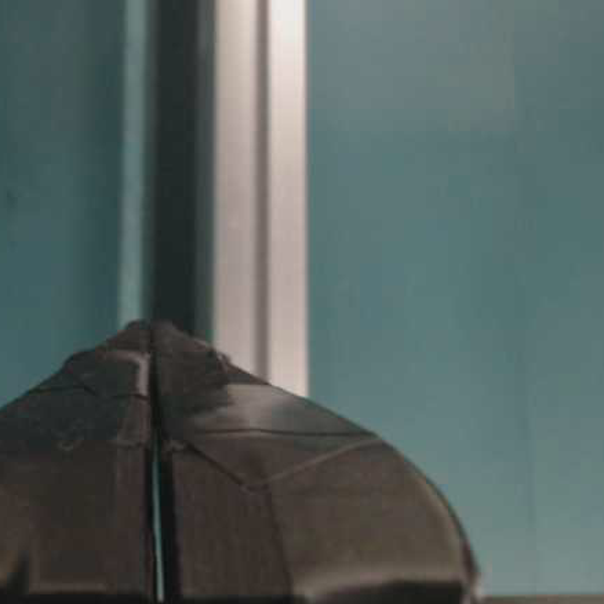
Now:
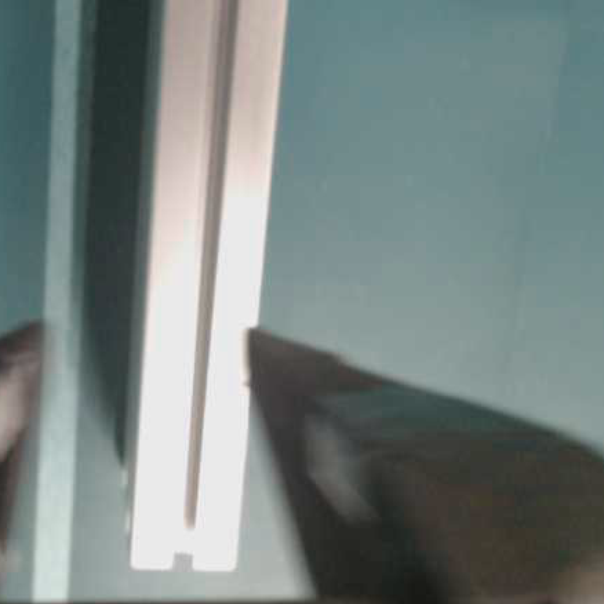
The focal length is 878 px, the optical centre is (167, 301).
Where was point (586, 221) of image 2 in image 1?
[568, 293]
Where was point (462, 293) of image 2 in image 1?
[475, 360]
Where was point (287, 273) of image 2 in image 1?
[323, 350]
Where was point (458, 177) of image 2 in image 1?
[454, 262]
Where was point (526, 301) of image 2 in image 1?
[531, 365]
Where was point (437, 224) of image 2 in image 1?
[444, 301]
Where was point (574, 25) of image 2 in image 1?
[523, 141]
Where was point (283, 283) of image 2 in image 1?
[320, 358]
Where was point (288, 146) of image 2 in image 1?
[312, 244]
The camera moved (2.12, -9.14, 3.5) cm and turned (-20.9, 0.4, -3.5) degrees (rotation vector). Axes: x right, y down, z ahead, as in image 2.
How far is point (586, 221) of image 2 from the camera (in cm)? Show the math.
Same point in image 1: (568, 293)
Lens distortion: small
Without the rotation = (568, 293) rotated by (20.9, -0.4, 3.5) degrees = (598, -15)
Shift in y = -15 - 221 = -236 px
Pixels from centre = -15 - 301 = -316 px
Depth = (focal length * move down - pixels from centre * move ahead) / shift = (878 * (-9.14) - (-316) * 3.5) / (-236) = (-8024.92 - (-1106)) / (-236) = -6918.92 / (-236) = 29.3 cm
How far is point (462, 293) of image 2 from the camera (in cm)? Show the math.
Same point in image 1: (475, 360)
Lens distortion: small
Without the rotation = (475, 360) rotated by (20.9, -0.4, 3.5) degrees = (486, 52)
Shift in y = 52 - 293 = -241 px
Pixels from centre = 52 - 301 = -249 px
Depth = (focal length * move down - pixels from centre * move ahead) / shift = (878 * (-9.14) - (-249) * 3.5) / (-241) = (-8024.92 - (-871.5)) / (-241) = -7153.42 / (-241) = 29.7 cm
